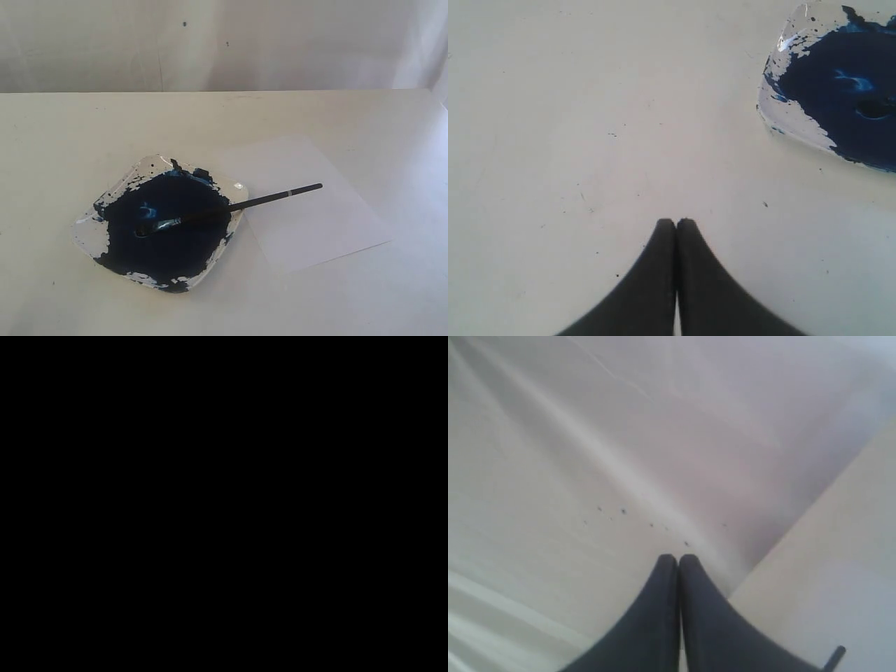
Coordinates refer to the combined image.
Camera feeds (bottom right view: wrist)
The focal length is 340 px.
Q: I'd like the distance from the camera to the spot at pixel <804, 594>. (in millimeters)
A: 534
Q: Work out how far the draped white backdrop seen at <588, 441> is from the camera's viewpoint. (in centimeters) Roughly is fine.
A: 85
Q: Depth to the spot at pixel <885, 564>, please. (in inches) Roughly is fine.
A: 17
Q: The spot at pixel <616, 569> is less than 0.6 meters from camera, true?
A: No
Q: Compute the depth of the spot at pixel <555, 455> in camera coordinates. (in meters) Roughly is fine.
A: 0.88
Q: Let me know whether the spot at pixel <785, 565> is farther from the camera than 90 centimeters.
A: No
